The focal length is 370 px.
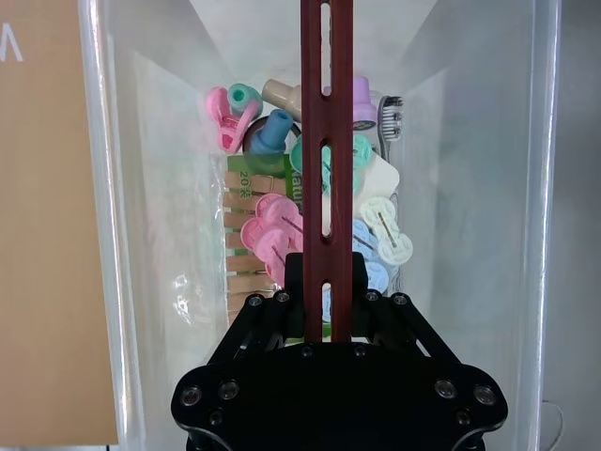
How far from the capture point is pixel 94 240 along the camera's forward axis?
425 millimetres

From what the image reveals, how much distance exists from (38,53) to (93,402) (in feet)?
1.370

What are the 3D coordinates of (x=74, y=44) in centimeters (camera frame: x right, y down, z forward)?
(-23.5, -19.0, 38.4)

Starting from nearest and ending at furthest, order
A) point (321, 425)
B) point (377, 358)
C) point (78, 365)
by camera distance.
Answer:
point (321, 425), point (377, 358), point (78, 365)

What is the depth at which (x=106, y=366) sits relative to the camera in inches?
18.02

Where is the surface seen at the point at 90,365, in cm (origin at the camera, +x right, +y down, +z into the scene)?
(-26.0, 17.5, 45.7)

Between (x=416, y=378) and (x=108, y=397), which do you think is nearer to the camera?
(x=416, y=378)

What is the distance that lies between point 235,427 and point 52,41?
44.8 centimetres

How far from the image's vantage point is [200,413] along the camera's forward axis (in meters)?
0.102

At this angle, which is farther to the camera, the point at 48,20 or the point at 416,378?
the point at 48,20

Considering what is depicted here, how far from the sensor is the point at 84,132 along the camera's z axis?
40.1 cm

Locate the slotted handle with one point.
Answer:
(326, 141)

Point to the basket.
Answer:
[150, 234]

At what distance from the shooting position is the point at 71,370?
458 mm

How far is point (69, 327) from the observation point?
1.462 feet

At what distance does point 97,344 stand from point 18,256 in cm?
13.9

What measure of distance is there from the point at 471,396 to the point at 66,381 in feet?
1.694

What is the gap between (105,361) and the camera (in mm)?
456

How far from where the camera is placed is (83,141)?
402 mm
